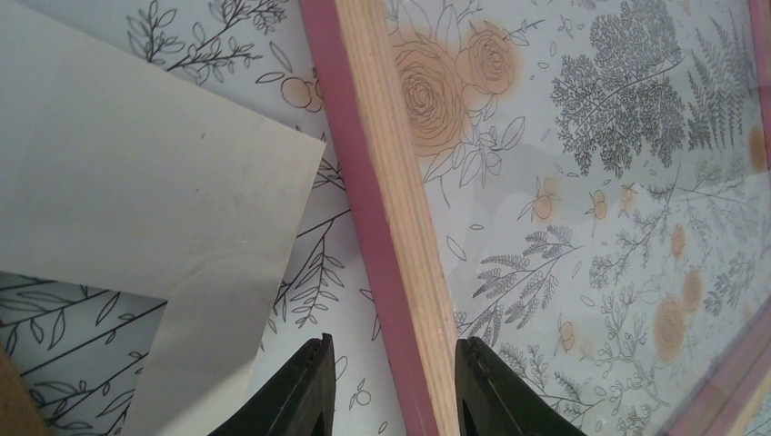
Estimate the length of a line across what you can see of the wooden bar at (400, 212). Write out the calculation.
True size ≈ 2.3 cm
Opposite edges: (355, 223), (427, 206)
Size in pixels = sqrt((427 - 355)^2 + (223 - 206)^2) = 74 px
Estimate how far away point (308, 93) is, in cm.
11.9
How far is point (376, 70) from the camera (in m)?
0.110
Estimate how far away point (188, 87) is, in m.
0.093
